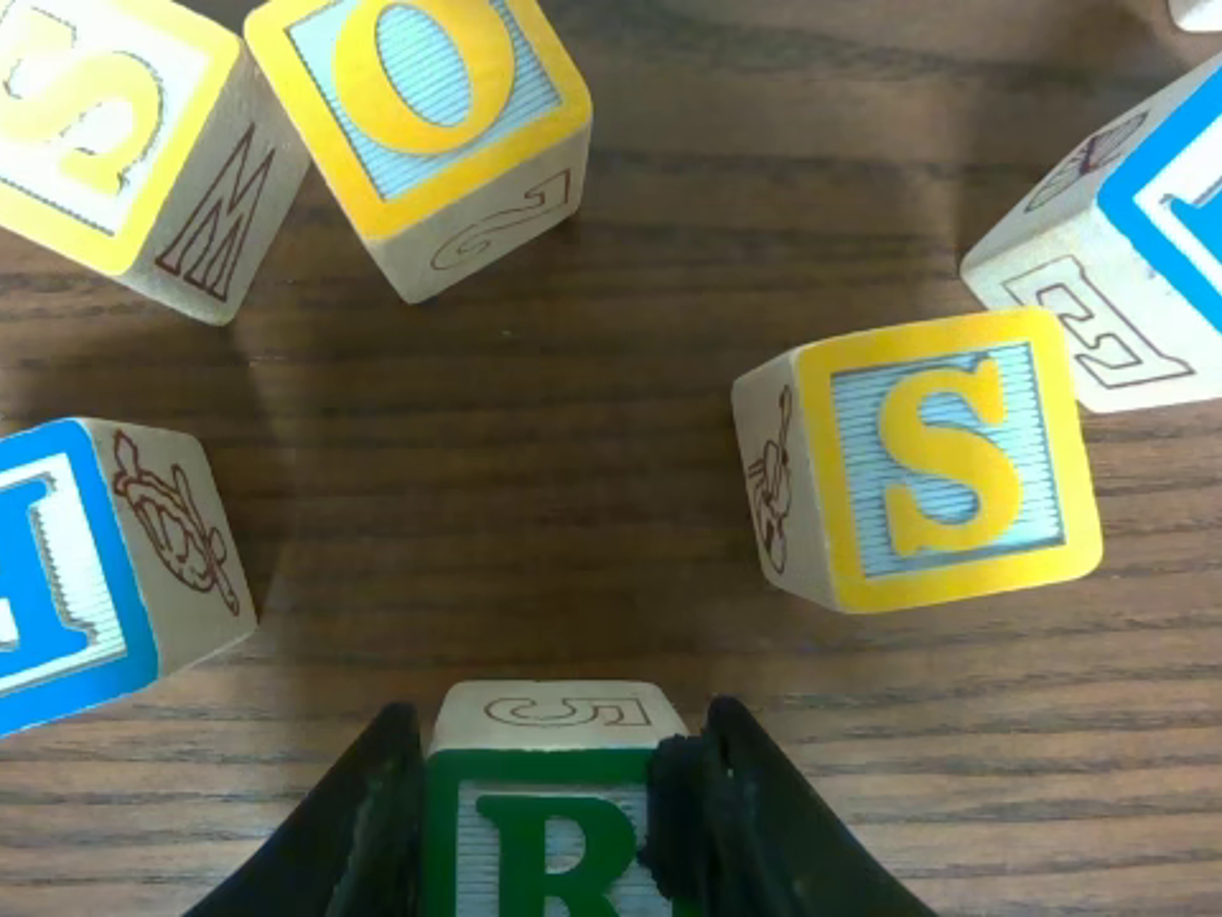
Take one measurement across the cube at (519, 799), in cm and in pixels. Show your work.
True size ≈ 2.1 cm
Edges: (428, 799), (647, 799)
Size in the image = 647 − 428 = 219 px
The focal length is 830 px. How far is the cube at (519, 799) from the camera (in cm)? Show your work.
Distance = focal length × true size / size in the image = 830 × 2.1 / 219 = 8.0 cm
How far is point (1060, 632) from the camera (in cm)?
11.7
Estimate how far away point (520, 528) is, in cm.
11.7
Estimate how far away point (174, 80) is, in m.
0.088
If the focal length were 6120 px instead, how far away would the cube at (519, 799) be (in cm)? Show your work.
Distance = focal length × true size / size in the image = 6120 × 2.1 / 219 = 58.7 cm
